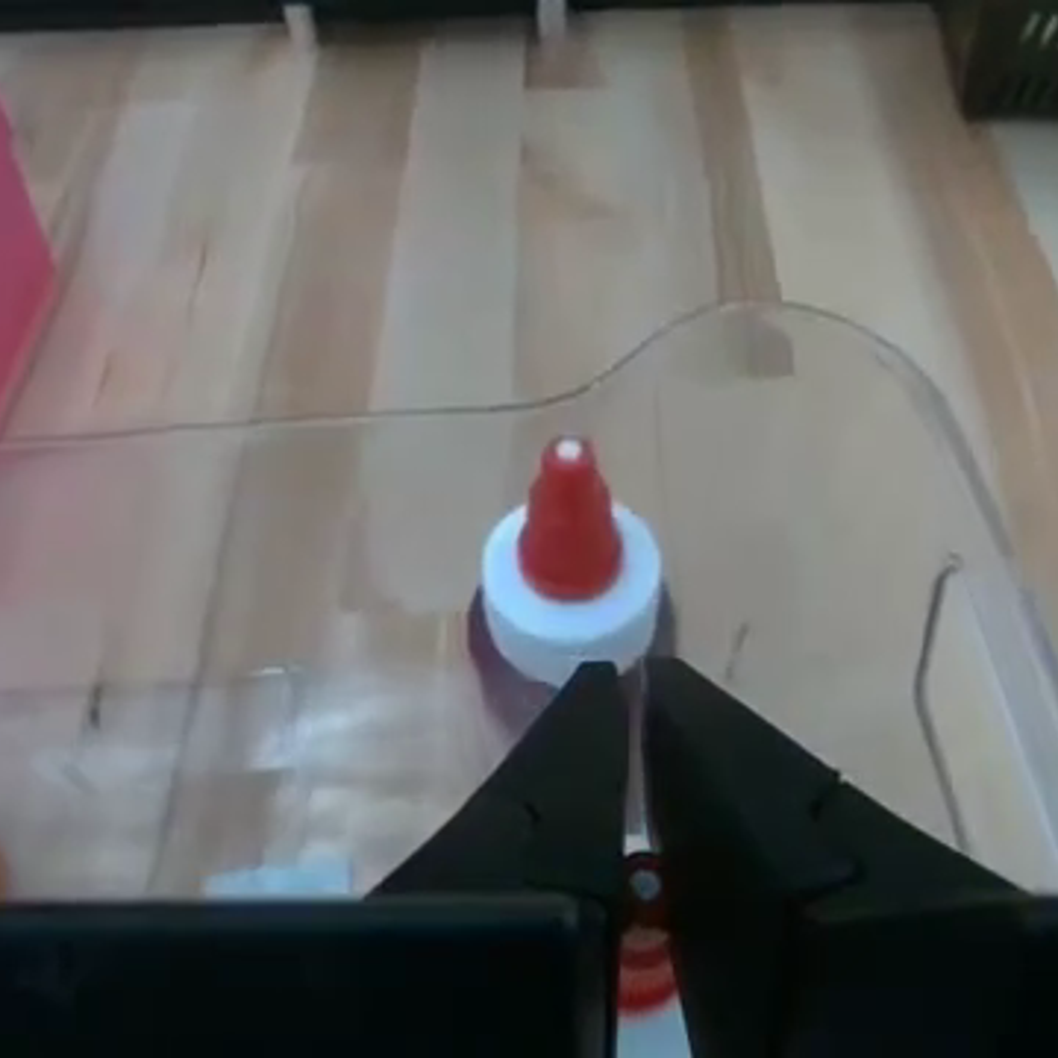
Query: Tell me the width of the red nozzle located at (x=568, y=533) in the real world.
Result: 0.011 m.
